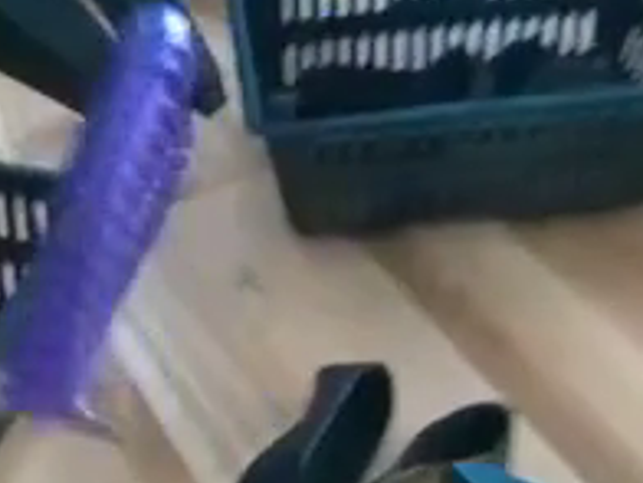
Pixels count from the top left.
Prompt: Measure how far the surface at <608, 317> and the surface at <182, 458> are from each other.
[A] 29 cm [B] 13 cm [C] 44 cm [D] 20 cm
Response: B

Prompt: Say the depth of the surface at <342, 90>.
[A] 41 cm [B] 337 cm [C] 167 cm [D] 83 cm
Response: A

Prompt: I want to know how far the surface at <608, 317> is from the camera.
[A] 34 cm [B] 72 cm [C] 7 cm [D] 16 cm
Response: A

Prompt: Find the depth of the surface at <405, 24>.
[A] 20 cm [B] 88 cm [C] 42 cm [D] 184 cm
Response: C

Prompt: Check which of the surface at <267, 376> and the surface at <54, 93> is farther from the camera.
[A] the surface at <267, 376> [B] the surface at <54, 93>
Response: A

Prompt: distance from camera to the surface at <182, 458>?
[A] 19 cm [B] 29 cm
Response: B

Prompt: Along the viewing direction, how far away is the surface at <86, 211>?
[A] 39 cm [B] 7 cm [C] 22 cm [D] 12 cm
Response: D

